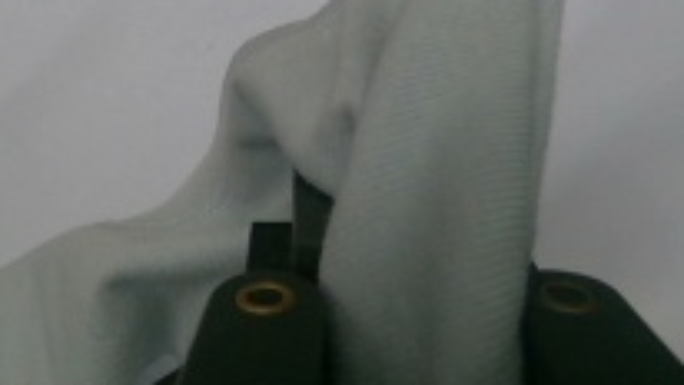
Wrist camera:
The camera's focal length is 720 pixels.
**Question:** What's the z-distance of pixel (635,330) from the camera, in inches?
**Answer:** 2.9 inches

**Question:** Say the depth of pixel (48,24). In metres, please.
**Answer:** 0.327 metres

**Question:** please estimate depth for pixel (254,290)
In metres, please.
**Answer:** 0.080 metres

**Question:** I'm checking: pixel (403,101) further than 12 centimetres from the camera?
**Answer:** no

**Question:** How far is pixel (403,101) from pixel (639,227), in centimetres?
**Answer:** 27.2 centimetres

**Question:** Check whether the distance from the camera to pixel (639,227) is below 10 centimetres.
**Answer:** no

